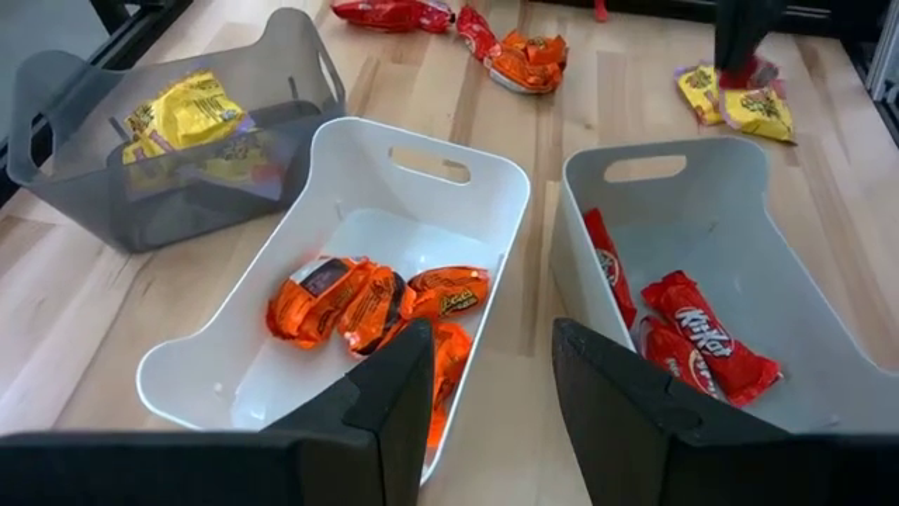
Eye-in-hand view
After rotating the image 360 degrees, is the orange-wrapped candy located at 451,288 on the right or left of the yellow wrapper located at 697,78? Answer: left
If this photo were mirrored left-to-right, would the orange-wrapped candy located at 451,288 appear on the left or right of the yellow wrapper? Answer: right
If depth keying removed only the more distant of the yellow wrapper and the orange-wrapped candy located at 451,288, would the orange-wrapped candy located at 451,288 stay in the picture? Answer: yes
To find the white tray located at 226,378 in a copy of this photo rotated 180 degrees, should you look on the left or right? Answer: right
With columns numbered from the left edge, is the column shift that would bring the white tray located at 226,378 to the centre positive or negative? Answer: positive
